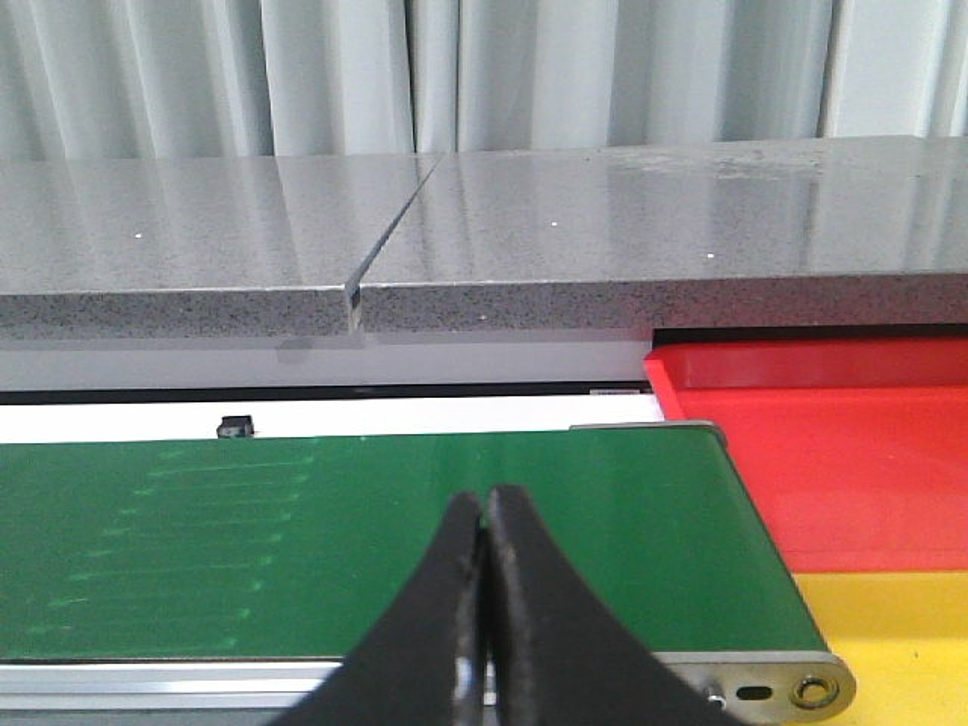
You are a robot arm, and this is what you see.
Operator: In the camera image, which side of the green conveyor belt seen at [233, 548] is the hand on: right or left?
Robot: right
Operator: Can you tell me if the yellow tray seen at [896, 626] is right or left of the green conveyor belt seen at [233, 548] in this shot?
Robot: right
